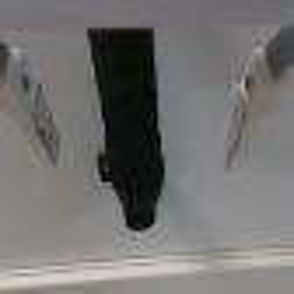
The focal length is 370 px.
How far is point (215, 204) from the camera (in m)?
0.320
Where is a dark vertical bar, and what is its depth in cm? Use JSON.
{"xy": [131, 131], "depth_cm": 18.6}
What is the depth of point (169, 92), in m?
0.270
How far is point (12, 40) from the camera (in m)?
0.249
